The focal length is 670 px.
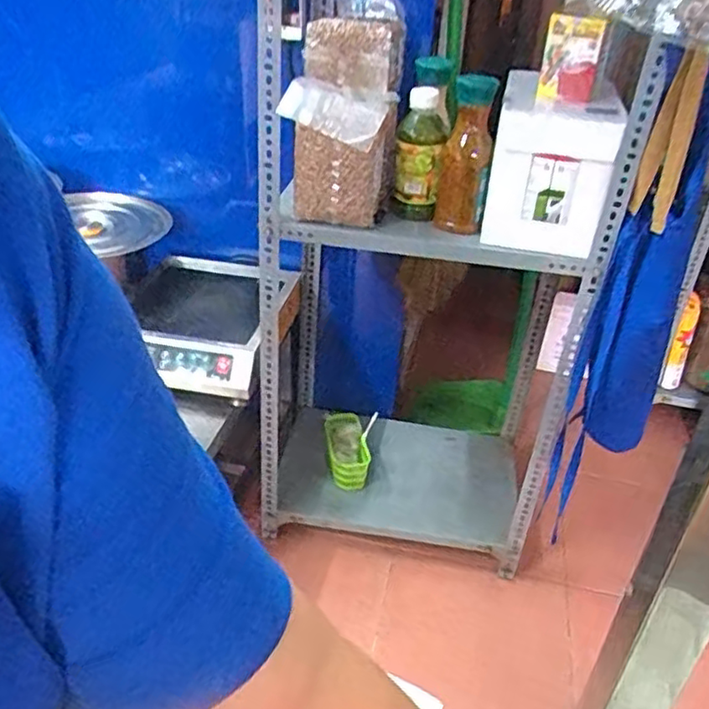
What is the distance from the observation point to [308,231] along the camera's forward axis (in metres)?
1.17

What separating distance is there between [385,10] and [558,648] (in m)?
1.37

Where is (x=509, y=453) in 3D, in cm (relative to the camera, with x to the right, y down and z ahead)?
(41.6, 26.7, 179.0)

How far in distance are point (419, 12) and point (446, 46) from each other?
239mm

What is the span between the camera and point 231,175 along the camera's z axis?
1.81 meters

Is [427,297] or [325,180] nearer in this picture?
[325,180]

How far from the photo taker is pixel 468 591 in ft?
5.10

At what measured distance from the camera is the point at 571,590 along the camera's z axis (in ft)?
5.22

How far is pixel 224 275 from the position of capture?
5.464 ft

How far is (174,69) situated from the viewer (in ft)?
5.53

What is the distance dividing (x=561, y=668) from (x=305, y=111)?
1.26 meters

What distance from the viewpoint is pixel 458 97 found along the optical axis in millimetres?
1089

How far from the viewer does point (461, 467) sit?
174.9 centimetres

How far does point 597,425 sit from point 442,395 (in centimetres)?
93.3

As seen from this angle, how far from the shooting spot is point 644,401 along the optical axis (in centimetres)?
119.7

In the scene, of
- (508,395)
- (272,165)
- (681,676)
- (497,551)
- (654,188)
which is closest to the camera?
(681,676)

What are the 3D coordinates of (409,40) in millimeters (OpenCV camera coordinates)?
(97, -556, 1180)

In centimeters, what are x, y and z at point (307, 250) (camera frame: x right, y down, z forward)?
(-11.4, -25.1, 160.0)

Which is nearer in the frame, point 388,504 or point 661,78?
point 661,78

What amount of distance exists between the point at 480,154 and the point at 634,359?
0.45 metres

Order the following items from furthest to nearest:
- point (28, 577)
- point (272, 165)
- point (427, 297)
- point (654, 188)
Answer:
point (427, 297)
point (272, 165)
point (654, 188)
point (28, 577)

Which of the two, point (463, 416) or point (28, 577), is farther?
point (463, 416)

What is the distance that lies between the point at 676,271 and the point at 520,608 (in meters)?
0.86
